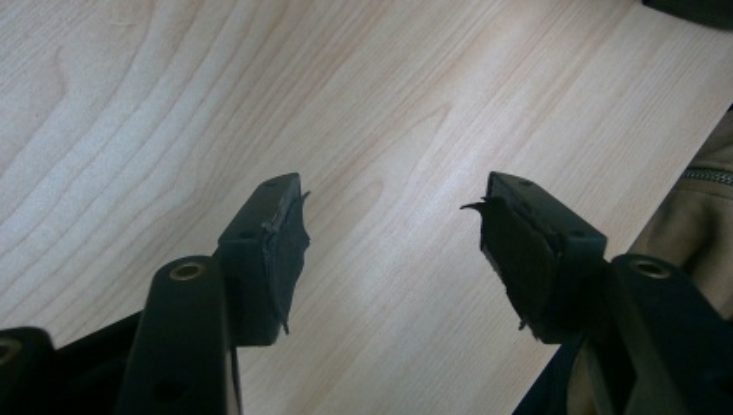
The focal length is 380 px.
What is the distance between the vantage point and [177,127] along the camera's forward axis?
0.513ft

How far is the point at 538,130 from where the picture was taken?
0.621 feet

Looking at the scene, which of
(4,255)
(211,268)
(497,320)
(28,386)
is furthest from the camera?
(497,320)

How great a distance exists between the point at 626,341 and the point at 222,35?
0.172 m

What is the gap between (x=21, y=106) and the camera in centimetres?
14.5

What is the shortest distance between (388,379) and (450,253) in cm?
6.6

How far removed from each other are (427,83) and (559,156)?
0.078 meters

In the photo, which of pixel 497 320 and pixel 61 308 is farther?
pixel 497 320

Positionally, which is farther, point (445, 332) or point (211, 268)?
point (445, 332)

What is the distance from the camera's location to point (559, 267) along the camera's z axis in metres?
0.075

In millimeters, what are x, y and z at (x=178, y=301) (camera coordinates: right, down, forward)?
(-33, 16, 66)

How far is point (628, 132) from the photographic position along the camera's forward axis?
199 millimetres

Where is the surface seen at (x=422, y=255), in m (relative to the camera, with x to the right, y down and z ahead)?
(0.026, 0.022, 0.177)

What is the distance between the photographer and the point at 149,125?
0.506ft

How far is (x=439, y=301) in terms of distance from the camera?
0.179 metres

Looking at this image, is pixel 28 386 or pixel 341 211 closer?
pixel 28 386

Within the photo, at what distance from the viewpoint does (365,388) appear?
0.566 feet

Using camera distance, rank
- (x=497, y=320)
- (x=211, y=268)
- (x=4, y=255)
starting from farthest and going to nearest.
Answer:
(x=497, y=320)
(x=4, y=255)
(x=211, y=268)

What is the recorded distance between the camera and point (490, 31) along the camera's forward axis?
0.185m

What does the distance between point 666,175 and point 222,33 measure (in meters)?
0.236

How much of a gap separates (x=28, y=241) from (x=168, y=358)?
139mm

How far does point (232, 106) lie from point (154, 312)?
117mm

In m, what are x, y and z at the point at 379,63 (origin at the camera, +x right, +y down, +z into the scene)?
(0.006, -0.067, 0.174)
